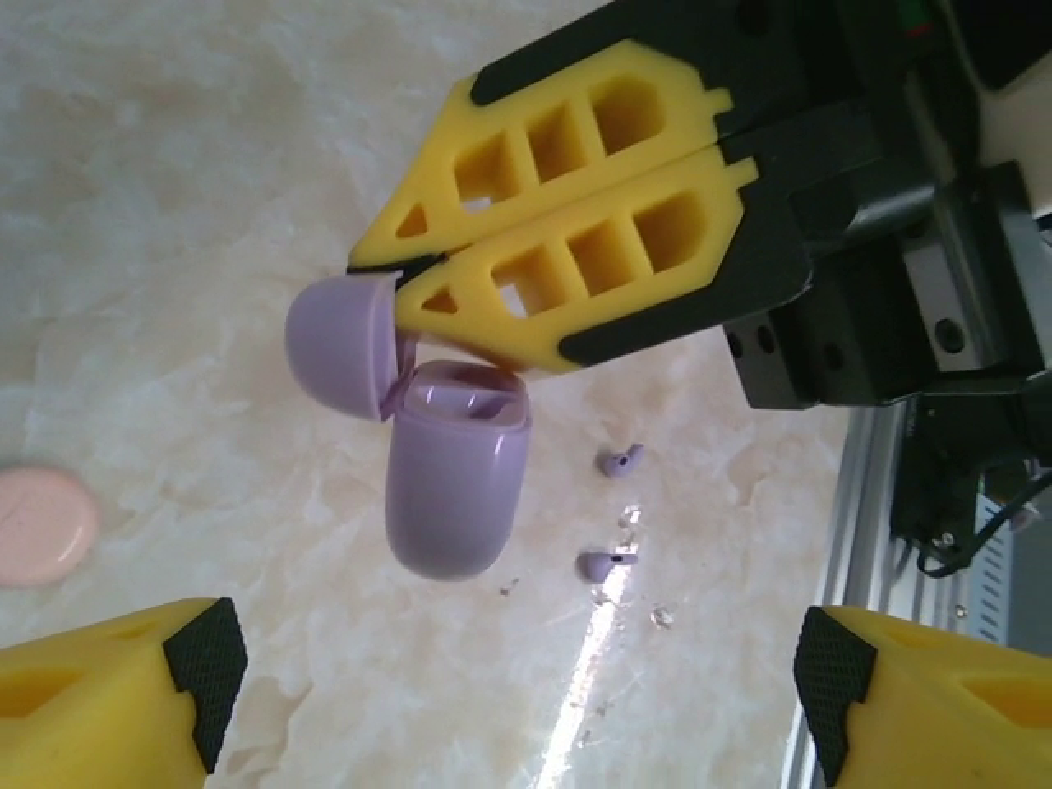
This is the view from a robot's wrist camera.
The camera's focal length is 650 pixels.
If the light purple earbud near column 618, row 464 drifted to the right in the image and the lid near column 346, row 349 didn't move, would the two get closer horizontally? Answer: no
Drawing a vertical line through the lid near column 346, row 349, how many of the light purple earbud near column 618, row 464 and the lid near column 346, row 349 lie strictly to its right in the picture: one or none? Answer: one
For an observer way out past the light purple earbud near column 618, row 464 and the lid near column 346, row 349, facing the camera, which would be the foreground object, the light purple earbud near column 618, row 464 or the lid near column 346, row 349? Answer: the light purple earbud
